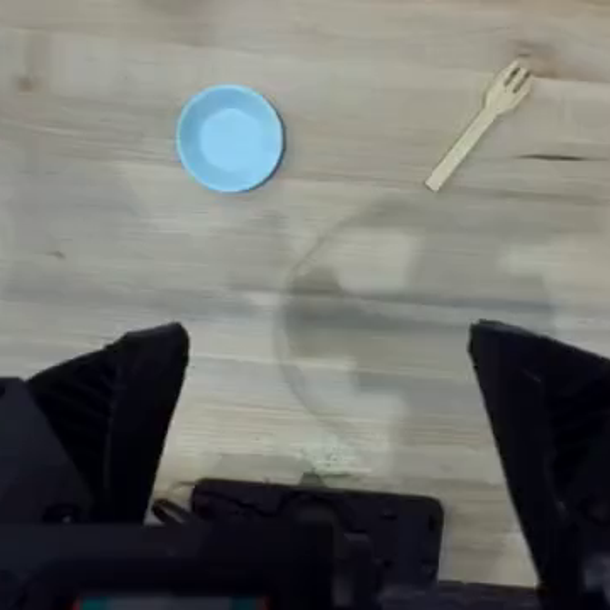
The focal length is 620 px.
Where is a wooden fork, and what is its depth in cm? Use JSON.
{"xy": [510, 87], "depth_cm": 46.2}
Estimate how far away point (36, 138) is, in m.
0.470
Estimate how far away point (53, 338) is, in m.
0.486
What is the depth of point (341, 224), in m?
0.476
